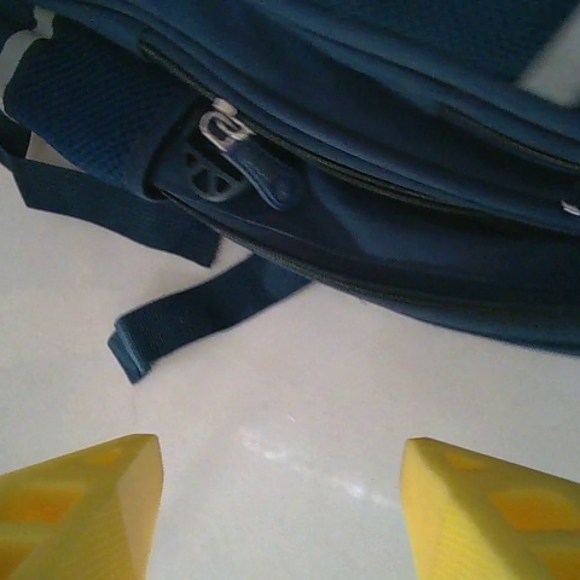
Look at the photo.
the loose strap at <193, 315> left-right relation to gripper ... left
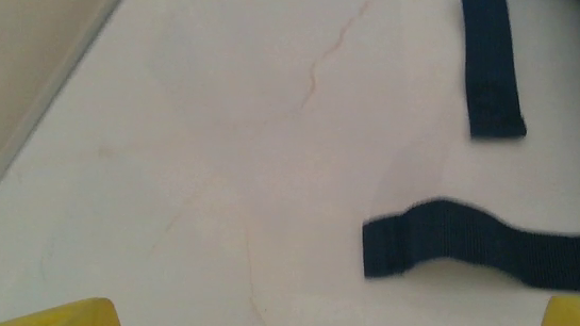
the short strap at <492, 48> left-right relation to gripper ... right
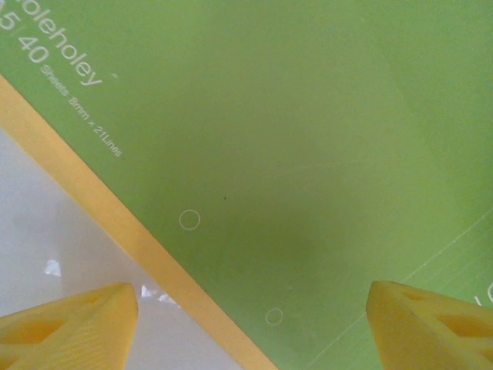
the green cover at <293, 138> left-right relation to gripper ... right
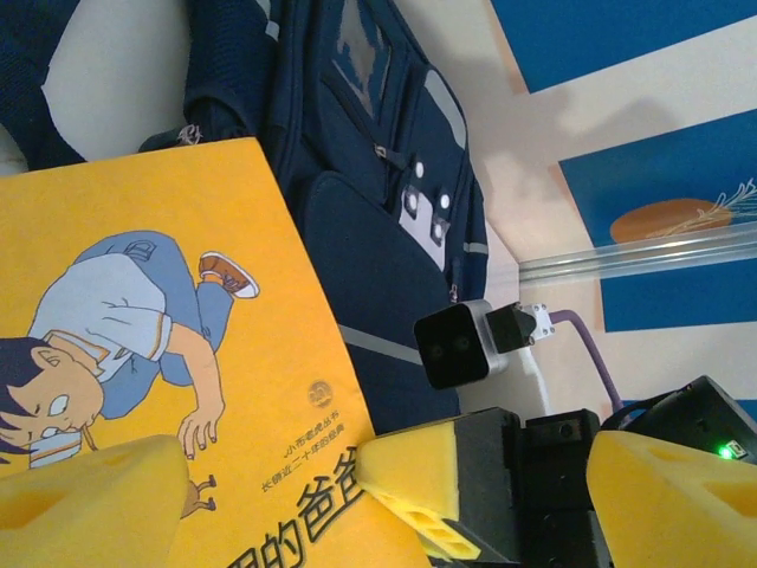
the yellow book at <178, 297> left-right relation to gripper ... left
